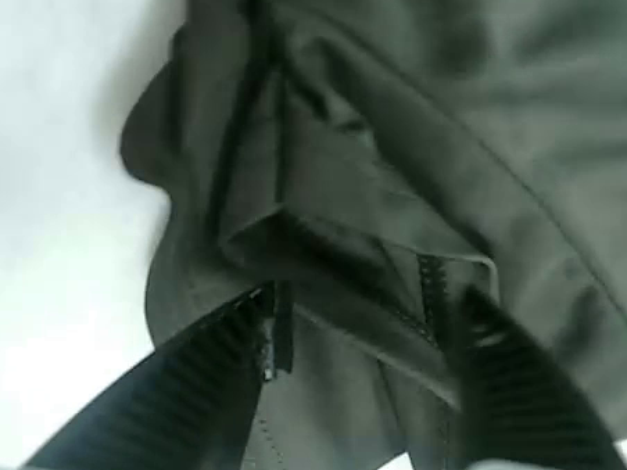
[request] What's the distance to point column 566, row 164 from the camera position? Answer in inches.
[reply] 5.8 in
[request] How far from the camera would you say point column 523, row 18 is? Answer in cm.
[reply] 13.5 cm
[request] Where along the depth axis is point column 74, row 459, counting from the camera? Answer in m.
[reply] 0.082 m
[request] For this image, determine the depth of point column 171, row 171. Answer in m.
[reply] 0.137 m
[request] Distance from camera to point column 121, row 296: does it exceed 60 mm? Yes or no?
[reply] yes
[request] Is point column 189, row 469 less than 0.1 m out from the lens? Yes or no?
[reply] yes
